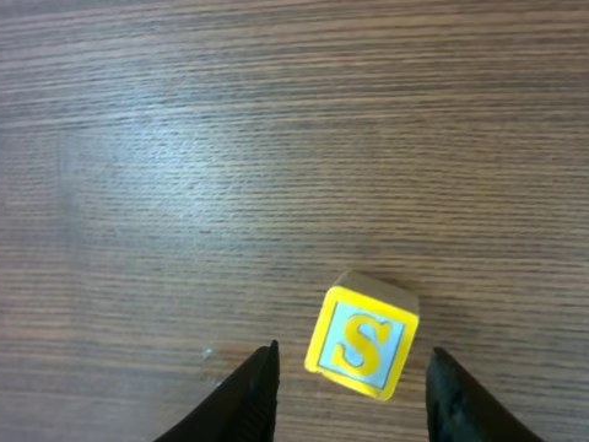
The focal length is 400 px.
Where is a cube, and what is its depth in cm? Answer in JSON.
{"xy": [368, 319], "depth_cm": 12.8}
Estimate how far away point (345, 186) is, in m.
0.157
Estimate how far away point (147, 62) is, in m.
0.167
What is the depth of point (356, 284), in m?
0.140
